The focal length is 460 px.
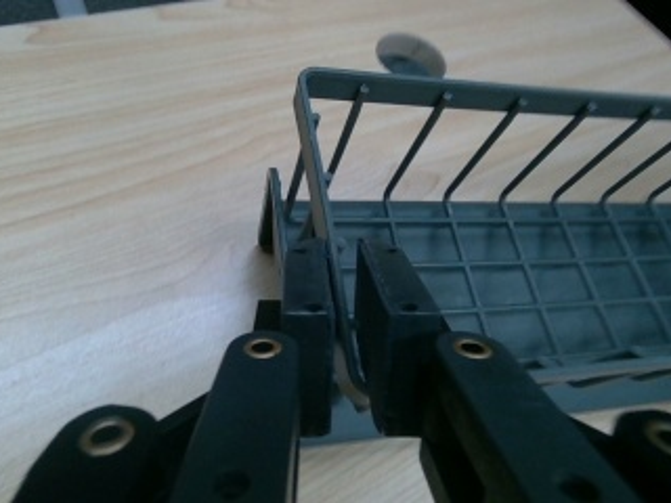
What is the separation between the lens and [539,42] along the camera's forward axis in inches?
14.11

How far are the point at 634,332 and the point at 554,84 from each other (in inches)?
7.81

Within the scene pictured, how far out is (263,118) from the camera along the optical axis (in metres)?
0.252

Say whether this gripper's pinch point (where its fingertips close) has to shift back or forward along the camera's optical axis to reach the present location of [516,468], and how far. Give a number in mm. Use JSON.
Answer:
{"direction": "back", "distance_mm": 64}

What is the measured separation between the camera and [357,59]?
295 millimetres

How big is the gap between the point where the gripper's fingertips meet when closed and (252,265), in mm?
102

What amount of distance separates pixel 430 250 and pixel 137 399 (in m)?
0.137

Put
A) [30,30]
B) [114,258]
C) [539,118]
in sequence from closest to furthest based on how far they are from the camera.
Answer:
[114,258] < [30,30] < [539,118]

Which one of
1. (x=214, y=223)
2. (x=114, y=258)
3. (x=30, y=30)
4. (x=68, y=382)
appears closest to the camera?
(x=68, y=382)

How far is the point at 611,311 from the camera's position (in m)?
0.215

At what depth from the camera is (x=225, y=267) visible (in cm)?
20.5

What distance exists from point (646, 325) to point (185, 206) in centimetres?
21.9

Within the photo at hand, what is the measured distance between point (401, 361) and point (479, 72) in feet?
0.971

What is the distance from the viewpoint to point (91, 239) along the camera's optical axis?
0.193 meters

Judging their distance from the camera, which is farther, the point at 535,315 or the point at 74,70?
the point at 74,70

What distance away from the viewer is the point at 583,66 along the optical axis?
0.358m

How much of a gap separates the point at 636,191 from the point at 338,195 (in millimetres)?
200

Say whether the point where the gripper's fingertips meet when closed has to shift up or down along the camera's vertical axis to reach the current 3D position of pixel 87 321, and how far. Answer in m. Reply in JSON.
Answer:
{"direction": "down", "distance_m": 0.021}

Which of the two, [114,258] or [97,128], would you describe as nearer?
[114,258]

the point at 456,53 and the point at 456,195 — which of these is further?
the point at 456,53

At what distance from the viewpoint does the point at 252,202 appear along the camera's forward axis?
0.225 meters

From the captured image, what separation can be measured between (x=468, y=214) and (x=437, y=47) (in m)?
0.163

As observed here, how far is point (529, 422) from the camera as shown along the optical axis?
2.23 inches

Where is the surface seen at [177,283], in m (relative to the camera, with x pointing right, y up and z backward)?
(-0.070, -0.014, -0.195)

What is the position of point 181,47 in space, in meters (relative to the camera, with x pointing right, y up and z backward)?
(-0.091, 0.121, -0.261)

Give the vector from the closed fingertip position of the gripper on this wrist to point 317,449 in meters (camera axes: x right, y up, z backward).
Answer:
(-0.007, -0.071, -0.065)

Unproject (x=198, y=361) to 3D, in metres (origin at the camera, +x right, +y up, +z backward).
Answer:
(-0.056, -0.045, -0.182)
